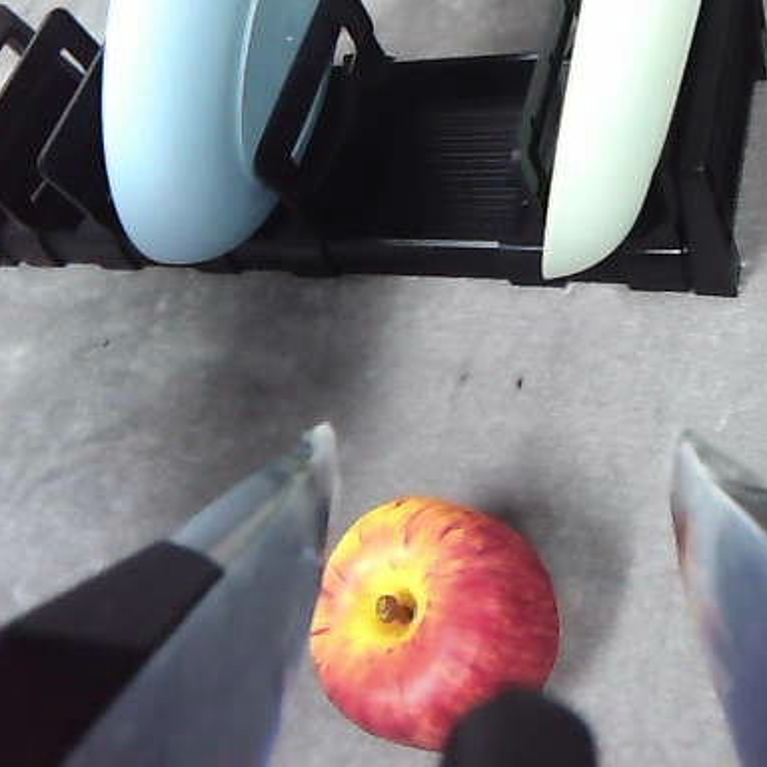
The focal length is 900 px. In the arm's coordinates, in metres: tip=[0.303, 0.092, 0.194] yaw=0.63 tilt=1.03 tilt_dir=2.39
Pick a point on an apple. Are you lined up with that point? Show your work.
Apple: at (434, 620)
Where the gripper would land if lowered vertically: (681, 711)
Gap right in the image ≈ -0.057 m
Gap up in the image ≈ 0.014 m
Image right, in the arm's axes = (cos(yaw), sin(yaw)) = (cos(0.63), sin(0.63)) = (0.808, 0.589)
Image up, in the arm's axes = (-sin(yaw), cos(yaw)) = (-0.589, 0.808)
Move = gap right · image right + gap up · image up = -0.057 · (0.808, 0.589) + 0.014 · (-0.589, 0.808) = (-0.054, -0.022) m
Goal = tip + move = (0.303, 0.092) + (-0.054, -0.022) = (0.249, 0.070) m
Length of the move = √((-0.054)² + (-0.022)²) = 0.058 m
Lined up (within 0.02 m)? 0.058 ≥ 0.02, so no
